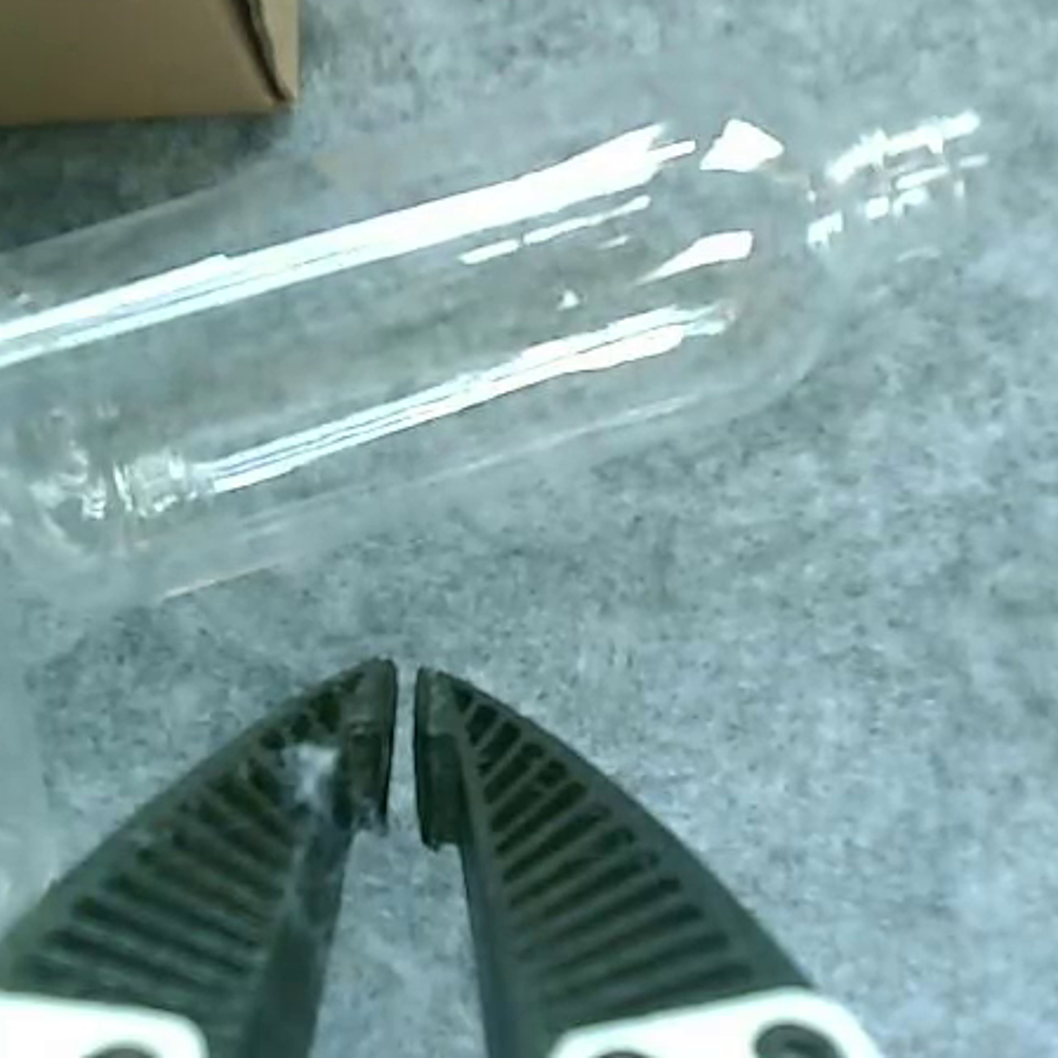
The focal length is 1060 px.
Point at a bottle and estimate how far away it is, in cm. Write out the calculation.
Pixel: (201, 387)
Edges: (423, 133), (529, 468)
Apparent size = √((529 - 423)² + (468 - 133)²) = 351 px
True size ≈ 4.9 cm
Depth = focal length × true size / apparent size = 1060 × 4.9 / 351 = 14.8 cm
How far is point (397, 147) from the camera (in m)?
0.146
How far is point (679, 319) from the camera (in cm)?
14.1
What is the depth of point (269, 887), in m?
0.090
